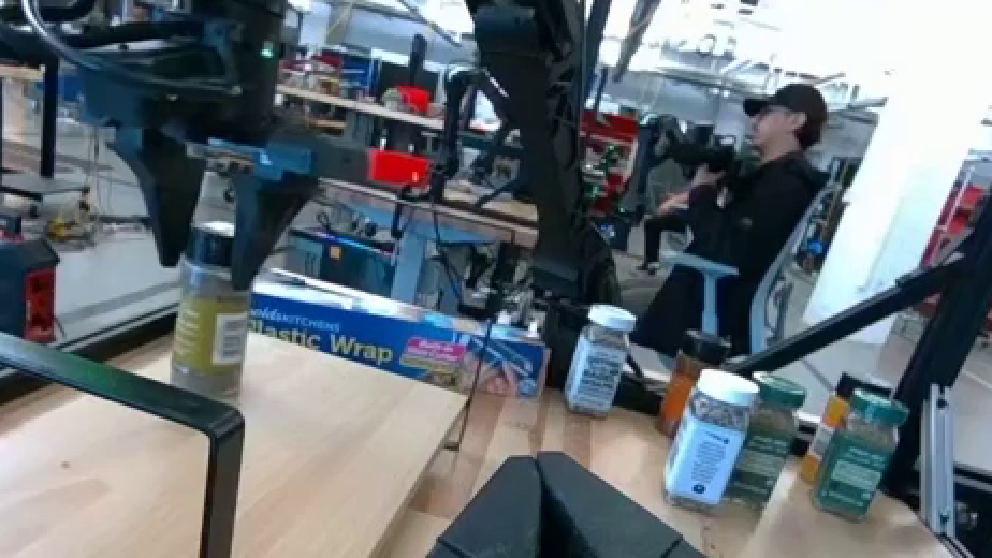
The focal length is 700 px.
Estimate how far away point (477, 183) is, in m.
2.50
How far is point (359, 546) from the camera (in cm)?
33.9
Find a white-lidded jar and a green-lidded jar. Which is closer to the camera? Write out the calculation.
White-lidded jar: pixel (713, 423), depth ~ 53.2 cm
Green-lidded jar: pixel (862, 445), depth ~ 60.2 cm
Comparison: 53.2 < 60.2
Closer: white-lidded jar
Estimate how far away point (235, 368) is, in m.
0.46
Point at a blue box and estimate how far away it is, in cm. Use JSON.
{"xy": [419, 342], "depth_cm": 67.8}
